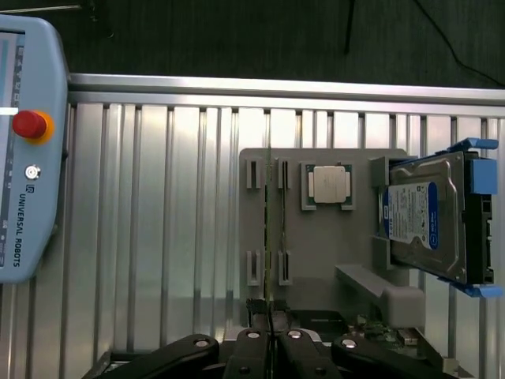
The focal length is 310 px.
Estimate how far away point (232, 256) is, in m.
0.379
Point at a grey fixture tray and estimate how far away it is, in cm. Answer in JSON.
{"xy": [323, 260], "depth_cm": 37.5}
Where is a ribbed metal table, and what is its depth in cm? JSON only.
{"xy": [158, 236], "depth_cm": 37.7}
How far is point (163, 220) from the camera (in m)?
0.379
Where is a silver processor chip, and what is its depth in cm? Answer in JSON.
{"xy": [331, 185], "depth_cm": 36.5}
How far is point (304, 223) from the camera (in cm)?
37.5
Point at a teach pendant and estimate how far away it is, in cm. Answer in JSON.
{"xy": [24, 150], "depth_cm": 33.7}
